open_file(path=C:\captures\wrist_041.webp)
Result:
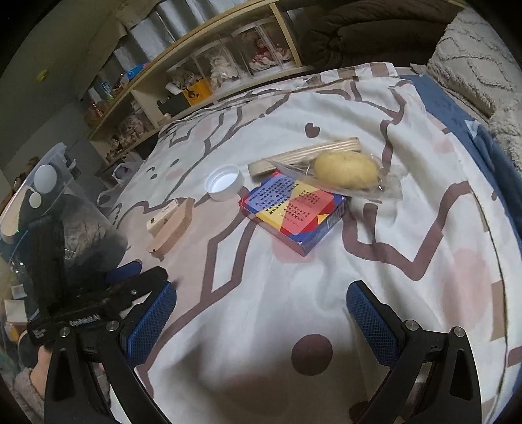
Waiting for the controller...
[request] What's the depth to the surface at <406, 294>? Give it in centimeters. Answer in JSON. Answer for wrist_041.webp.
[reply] {"result_cm": 9.0}
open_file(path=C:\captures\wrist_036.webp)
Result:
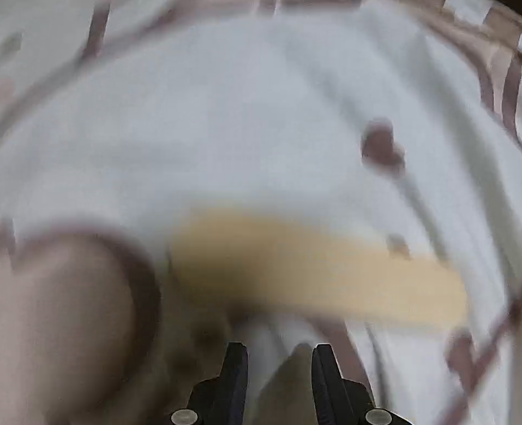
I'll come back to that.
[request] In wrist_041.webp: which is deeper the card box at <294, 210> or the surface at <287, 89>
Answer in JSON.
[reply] {"result": "surface at <287, 89>"}
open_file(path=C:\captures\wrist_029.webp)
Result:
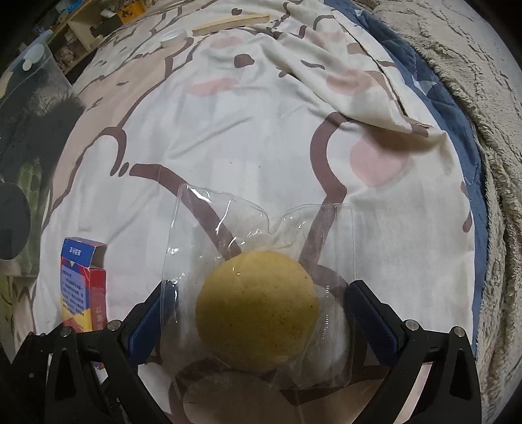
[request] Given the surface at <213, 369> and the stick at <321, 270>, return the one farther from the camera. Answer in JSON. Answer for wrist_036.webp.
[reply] {"result": "stick at <321, 270>"}
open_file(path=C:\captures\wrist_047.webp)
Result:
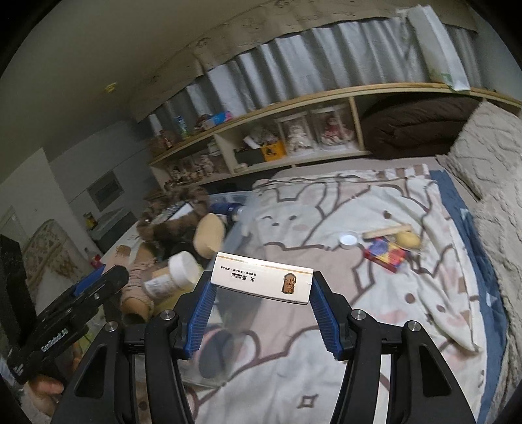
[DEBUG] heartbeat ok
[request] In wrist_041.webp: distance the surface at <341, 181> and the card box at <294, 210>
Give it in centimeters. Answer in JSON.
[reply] {"result_cm": 4.8}
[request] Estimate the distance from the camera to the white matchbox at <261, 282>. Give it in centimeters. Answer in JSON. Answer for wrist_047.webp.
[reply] {"result_cm": 10.5}
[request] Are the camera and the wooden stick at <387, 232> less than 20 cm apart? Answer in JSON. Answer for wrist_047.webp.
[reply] {"result": false}
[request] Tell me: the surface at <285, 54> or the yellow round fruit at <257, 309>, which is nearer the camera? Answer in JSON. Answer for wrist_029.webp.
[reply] {"result": "yellow round fruit at <257, 309>"}
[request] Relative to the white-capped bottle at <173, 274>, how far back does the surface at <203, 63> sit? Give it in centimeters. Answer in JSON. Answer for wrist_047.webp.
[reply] {"result_cm": 68.9}
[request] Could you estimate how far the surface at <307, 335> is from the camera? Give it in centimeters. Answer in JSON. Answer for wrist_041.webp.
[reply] {"result_cm": 10.7}
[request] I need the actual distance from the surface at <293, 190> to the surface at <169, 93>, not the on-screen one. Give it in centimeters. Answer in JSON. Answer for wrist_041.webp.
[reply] {"result_cm": 97.0}
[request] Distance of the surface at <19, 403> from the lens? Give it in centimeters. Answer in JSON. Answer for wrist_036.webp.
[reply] {"result_cm": 10.3}
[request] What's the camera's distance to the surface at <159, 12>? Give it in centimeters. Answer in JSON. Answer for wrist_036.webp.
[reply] {"result_cm": 19.5}
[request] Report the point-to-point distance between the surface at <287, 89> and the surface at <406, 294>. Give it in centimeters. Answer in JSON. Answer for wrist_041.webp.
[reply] {"result_cm": 40.2}
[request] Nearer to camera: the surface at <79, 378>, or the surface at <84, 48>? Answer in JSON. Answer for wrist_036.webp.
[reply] {"result": "surface at <79, 378>"}
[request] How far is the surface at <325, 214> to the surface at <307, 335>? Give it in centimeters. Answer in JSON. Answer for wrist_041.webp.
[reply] {"result_cm": 9.3}
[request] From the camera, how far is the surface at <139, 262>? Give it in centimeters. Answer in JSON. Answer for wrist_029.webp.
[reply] {"result_cm": 11.8}
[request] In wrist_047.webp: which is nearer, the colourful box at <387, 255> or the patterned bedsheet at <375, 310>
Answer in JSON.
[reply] {"result": "patterned bedsheet"}
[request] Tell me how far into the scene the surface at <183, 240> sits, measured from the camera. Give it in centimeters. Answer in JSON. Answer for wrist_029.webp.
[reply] {"result_cm": 11.8}
